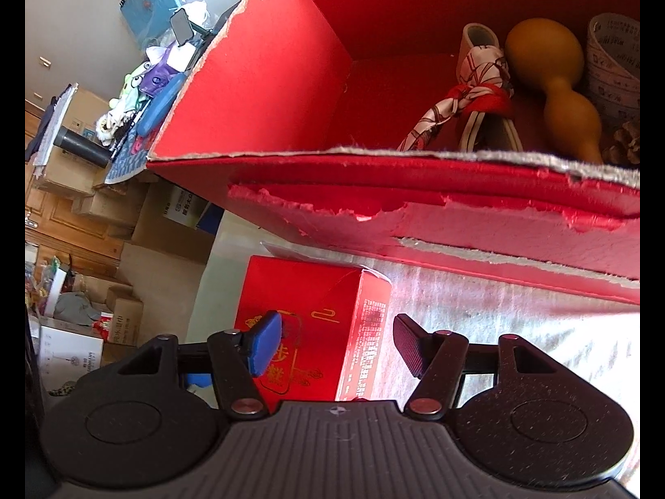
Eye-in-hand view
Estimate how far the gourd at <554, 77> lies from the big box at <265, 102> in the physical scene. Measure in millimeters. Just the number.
184
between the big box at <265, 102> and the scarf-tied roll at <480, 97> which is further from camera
big box
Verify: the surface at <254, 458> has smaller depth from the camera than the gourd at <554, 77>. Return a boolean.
True
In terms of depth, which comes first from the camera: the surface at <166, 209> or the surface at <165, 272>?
surface at <166, 209>
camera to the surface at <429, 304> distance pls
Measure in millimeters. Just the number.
167
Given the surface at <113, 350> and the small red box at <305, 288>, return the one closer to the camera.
small red box at <305, 288>
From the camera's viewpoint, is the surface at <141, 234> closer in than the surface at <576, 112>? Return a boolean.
False
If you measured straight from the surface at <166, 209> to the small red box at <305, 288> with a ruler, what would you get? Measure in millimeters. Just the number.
1179
